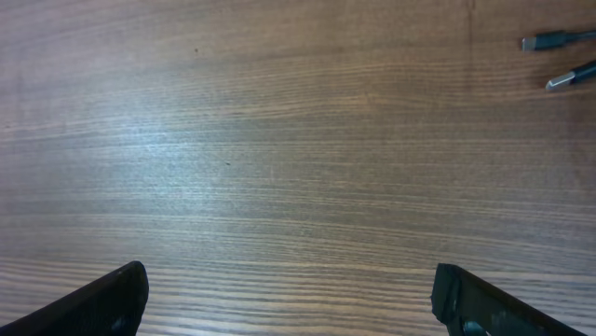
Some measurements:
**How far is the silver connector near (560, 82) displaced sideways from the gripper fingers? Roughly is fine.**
17 centimetres to the right to line up with the silver connector near (560, 82).

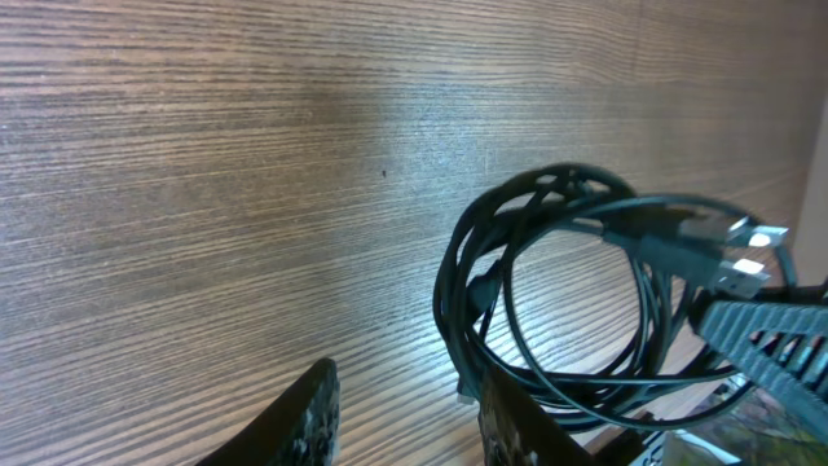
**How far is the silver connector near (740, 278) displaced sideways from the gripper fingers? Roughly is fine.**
11 centimetres to the right to line up with the silver connector near (740, 278).

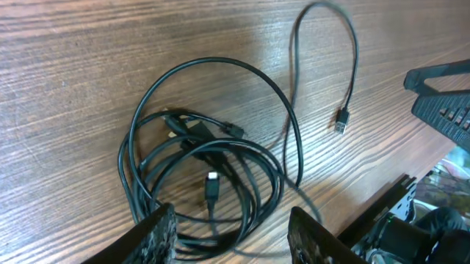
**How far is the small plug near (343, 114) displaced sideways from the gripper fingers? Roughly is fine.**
14 centimetres to the right to line up with the small plug near (343, 114).

